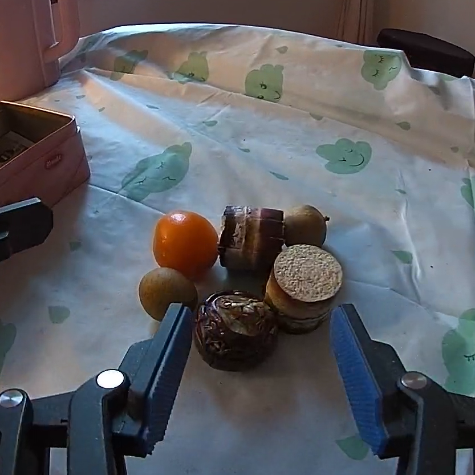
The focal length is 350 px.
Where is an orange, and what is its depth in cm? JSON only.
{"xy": [186, 240], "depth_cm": 16.6}
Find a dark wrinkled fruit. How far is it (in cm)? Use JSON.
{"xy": [234, 325], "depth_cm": 13.7}
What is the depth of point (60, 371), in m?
0.132
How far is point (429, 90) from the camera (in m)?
0.300
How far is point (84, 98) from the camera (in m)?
0.359
